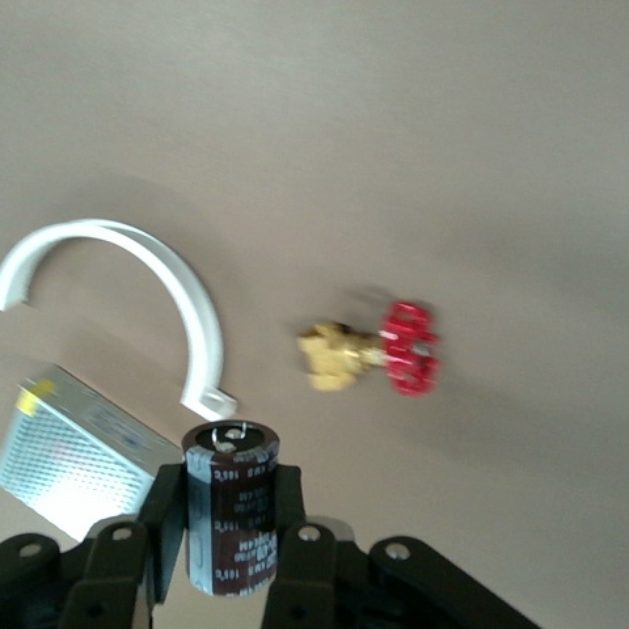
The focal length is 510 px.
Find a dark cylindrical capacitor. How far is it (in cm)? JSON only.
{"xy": [231, 455], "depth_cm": 14.2}
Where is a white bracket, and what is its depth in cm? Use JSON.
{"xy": [201, 399], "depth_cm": 32.9}
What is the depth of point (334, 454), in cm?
34.0
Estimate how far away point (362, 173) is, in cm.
27.7
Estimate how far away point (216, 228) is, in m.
0.312
